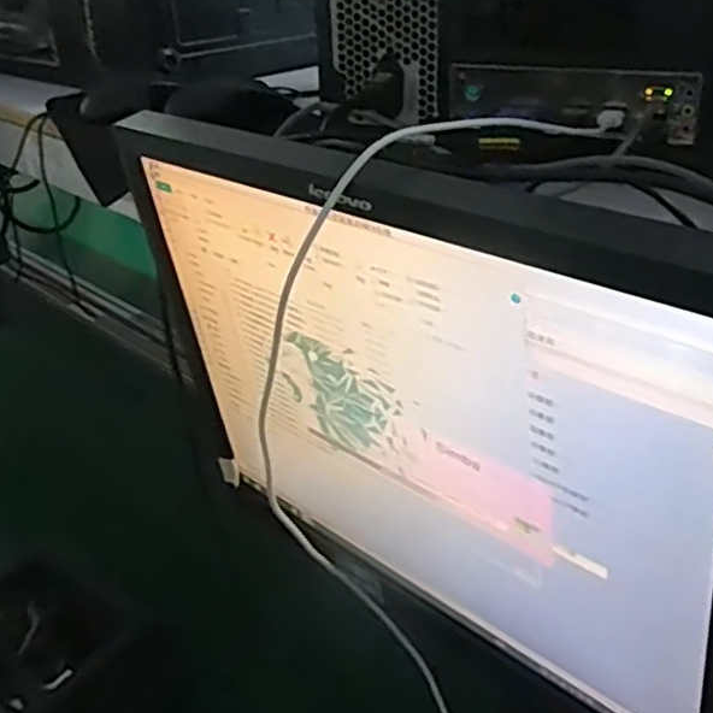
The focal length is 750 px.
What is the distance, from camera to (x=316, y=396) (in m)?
0.45

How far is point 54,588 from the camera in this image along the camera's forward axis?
915mm

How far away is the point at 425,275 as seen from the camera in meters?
0.33

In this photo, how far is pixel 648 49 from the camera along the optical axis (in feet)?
1.42

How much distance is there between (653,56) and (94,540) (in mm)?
776

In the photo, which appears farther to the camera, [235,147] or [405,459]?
[405,459]

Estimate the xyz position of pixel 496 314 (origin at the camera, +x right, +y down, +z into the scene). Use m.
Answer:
(0.058, -0.019, 0.308)

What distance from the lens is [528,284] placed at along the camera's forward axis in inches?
11.41

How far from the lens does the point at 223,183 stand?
1.303 ft

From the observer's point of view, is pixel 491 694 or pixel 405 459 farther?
pixel 491 694

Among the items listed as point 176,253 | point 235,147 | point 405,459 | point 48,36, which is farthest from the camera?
point 48,36

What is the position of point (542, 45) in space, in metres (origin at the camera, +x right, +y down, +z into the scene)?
(0.120, -0.201, 0.454)

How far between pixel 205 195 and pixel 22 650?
67.0 cm

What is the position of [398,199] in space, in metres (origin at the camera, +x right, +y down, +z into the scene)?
(0.018, -0.068, 0.311)

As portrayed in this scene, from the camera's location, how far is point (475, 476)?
1.270ft

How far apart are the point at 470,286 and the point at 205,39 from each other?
580mm

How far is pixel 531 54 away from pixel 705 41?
0.10m

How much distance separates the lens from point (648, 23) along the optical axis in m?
0.42

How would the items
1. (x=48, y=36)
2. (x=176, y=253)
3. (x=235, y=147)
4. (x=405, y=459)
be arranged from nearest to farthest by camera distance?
(x=235, y=147), (x=405, y=459), (x=176, y=253), (x=48, y=36)

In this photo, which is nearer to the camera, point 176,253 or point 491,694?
point 176,253

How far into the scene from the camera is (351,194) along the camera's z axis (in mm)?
320

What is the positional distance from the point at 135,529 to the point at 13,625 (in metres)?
0.16

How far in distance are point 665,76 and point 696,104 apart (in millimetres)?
25
